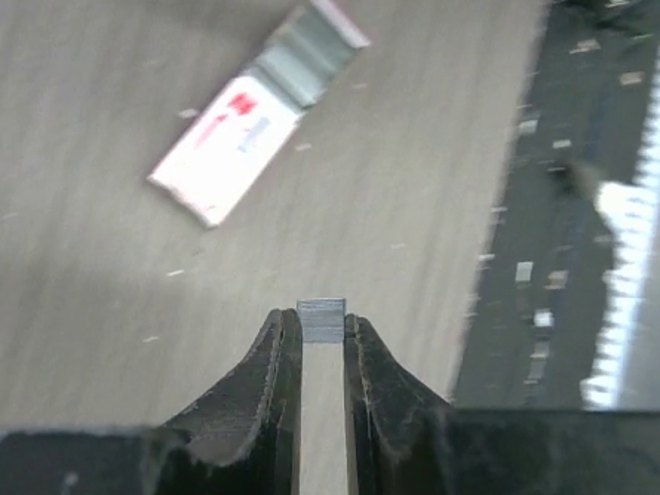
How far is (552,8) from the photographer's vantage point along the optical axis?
0.38m

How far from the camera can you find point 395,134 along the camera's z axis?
13.24 inches

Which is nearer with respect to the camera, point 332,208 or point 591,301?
point 332,208

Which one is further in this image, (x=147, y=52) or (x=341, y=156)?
(x=341, y=156)

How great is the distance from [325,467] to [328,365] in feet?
0.18

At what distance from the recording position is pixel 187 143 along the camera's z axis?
283mm

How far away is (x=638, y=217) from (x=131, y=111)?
334mm

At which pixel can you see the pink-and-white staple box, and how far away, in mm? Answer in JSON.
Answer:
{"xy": [251, 117], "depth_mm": 294}

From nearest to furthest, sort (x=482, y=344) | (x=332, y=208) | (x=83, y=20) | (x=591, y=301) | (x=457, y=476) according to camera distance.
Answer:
(x=457, y=476) < (x=83, y=20) < (x=332, y=208) < (x=482, y=344) < (x=591, y=301)

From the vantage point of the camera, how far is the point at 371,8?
33.3cm

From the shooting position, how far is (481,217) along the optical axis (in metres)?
0.36

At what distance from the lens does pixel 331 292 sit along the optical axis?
0.32m

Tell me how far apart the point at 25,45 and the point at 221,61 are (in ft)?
0.30

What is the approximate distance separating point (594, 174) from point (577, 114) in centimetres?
4.2

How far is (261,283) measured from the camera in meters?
0.31

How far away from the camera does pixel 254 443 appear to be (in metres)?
0.07

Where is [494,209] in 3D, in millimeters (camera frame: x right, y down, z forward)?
(102, -23, 360)

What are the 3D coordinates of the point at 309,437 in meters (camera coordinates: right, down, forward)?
(-0.011, 0.103, 0.312)
